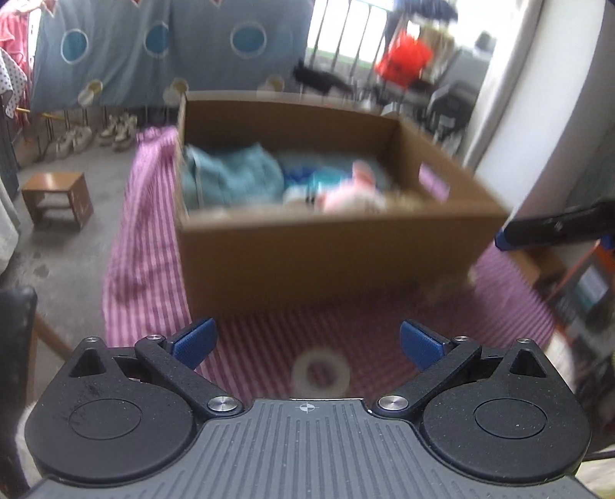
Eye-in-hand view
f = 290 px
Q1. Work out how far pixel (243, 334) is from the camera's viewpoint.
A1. around 237 millimeters

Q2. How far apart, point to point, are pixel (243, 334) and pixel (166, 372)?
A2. around 174 millimeters

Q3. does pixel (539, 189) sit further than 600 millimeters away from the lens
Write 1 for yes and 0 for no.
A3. 1

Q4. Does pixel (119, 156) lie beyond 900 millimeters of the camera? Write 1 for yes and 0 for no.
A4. 1

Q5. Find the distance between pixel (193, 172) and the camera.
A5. around 292 millimeters

